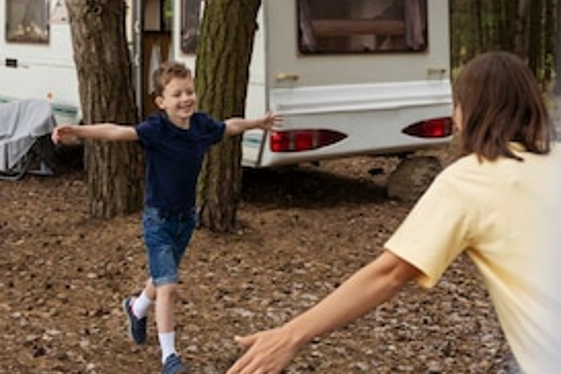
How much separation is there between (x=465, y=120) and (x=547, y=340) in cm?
55

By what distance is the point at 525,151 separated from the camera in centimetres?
230

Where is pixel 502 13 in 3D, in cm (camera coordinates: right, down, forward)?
(485, -381, 2405)

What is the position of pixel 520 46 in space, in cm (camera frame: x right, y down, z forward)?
(356, -209, 1628)

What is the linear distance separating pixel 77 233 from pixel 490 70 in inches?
272

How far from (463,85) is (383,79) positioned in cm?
907

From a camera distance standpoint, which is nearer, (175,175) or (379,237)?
(175,175)

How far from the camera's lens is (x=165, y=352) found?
5.58 meters

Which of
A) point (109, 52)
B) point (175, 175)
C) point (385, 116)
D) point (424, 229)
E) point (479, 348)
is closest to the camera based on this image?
point (424, 229)

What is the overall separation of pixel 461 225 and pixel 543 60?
82.9ft

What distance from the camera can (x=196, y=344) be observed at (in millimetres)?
6367

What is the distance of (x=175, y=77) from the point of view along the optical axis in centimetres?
550

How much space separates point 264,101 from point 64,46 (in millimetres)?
3797

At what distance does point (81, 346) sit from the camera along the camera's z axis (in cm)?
633

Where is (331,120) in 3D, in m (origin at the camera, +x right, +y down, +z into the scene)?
(0.50, -0.66, 10.70)

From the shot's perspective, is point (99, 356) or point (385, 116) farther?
point (385, 116)

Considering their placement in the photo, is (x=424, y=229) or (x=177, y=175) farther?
(x=177, y=175)

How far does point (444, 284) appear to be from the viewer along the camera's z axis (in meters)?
8.28

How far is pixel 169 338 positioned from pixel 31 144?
753 cm

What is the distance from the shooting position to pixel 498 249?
7.26ft

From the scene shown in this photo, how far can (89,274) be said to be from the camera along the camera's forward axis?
7.81m

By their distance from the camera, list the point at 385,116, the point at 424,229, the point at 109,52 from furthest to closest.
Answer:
the point at 385,116
the point at 109,52
the point at 424,229

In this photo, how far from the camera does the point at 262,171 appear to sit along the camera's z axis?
12663 mm
